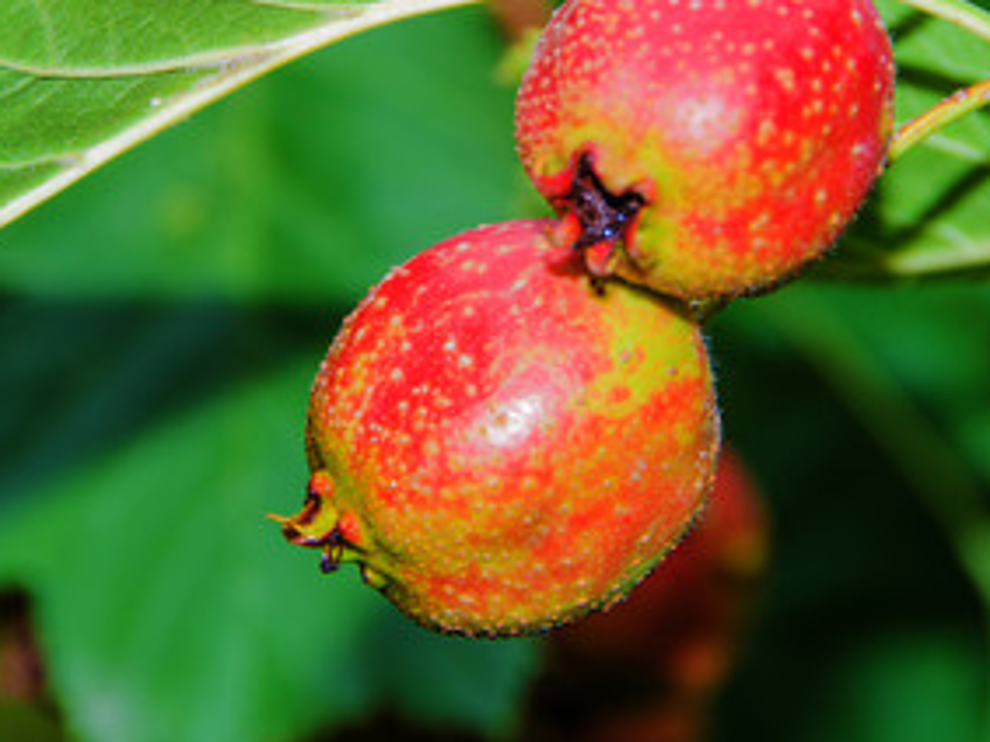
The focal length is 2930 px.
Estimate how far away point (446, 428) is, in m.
0.12
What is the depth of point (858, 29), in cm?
12.0
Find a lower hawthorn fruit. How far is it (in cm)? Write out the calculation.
Position in the image: (508, 435)
Endpoints: (288, 537), (701, 341)
Span in the image = √((701 - 288)² + (537 - 341)²) = 457 px
Physical span ≈ 1.9 cm
Depth = focal length · physical span / span in the image = 2930 · 1.9 / 457 = 12.2 cm
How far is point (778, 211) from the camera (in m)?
0.12
